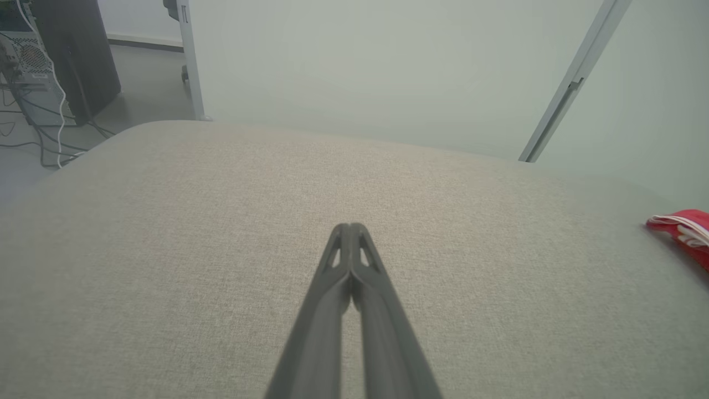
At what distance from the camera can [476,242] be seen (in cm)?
29.4

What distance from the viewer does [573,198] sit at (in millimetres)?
411

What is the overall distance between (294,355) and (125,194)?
326 millimetres

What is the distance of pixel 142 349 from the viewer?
174mm

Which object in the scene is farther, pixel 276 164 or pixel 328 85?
pixel 328 85

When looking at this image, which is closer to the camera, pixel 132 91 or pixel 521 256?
pixel 521 256

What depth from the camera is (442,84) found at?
0.724 metres

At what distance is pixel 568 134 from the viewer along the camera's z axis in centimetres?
81.3

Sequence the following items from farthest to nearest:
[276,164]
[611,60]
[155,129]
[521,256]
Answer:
[611,60] > [155,129] > [276,164] > [521,256]

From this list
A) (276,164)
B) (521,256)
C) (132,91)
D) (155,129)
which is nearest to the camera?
(521,256)

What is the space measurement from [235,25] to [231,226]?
0.626 metres

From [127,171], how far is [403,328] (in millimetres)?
386

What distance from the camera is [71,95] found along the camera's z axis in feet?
3.446

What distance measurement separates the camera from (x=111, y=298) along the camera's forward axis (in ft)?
0.636

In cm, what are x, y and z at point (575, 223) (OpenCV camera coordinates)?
(29.1, 1.6, 35.1)

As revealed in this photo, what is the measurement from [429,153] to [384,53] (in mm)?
363

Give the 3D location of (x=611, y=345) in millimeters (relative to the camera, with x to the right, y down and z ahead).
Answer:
(225, 118, 227)

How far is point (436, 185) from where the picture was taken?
37.5cm

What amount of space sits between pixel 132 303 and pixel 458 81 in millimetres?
804

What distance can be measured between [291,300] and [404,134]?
69.6cm

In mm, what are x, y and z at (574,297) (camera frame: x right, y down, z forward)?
(213, 84, 257)

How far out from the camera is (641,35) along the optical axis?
653mm
